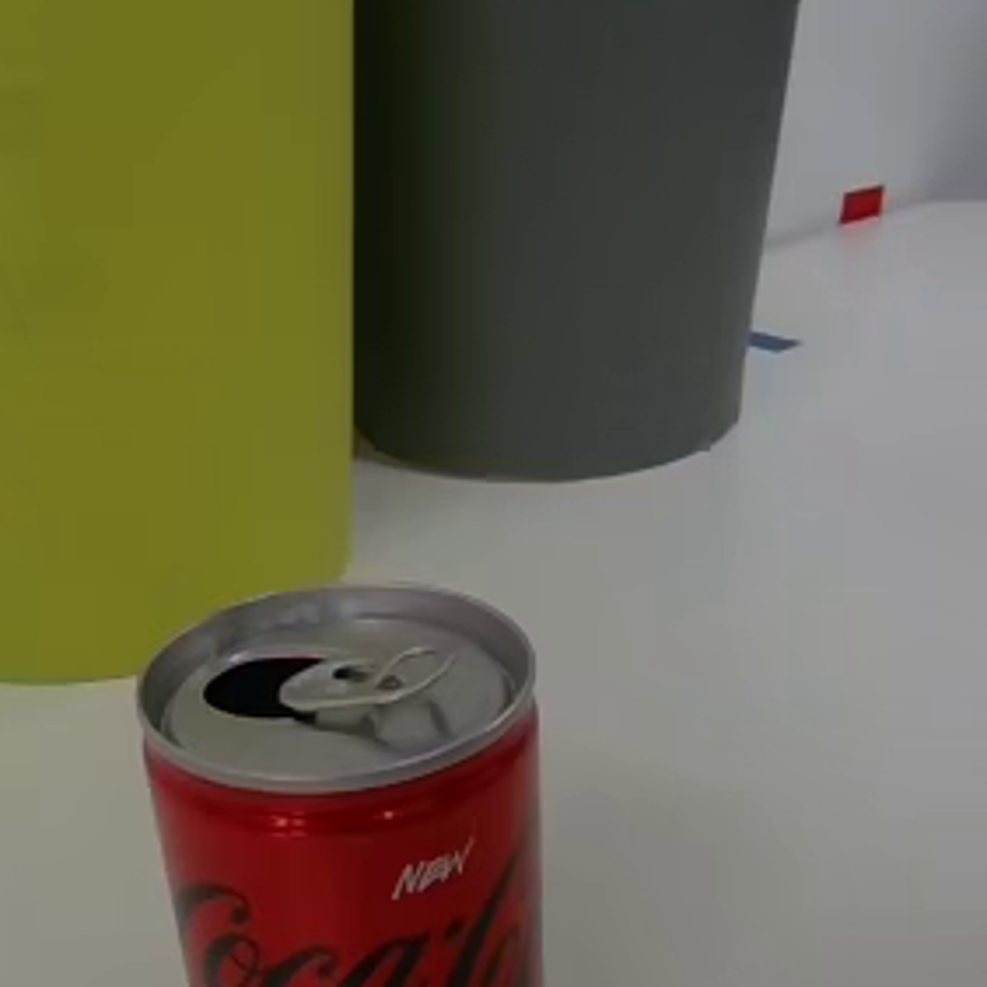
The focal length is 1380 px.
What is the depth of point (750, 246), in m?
0.500
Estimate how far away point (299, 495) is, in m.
0.411
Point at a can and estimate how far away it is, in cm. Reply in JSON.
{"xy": [351, 946], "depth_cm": 17.0}
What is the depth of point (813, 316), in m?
0.669
